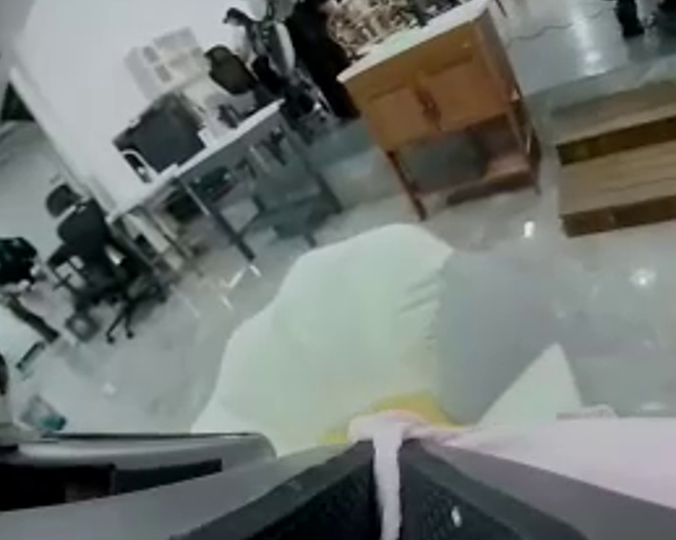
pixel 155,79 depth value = 426.0 centimetres
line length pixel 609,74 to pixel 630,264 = 90.5 centimetres
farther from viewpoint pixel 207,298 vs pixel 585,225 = Pixel 207,298
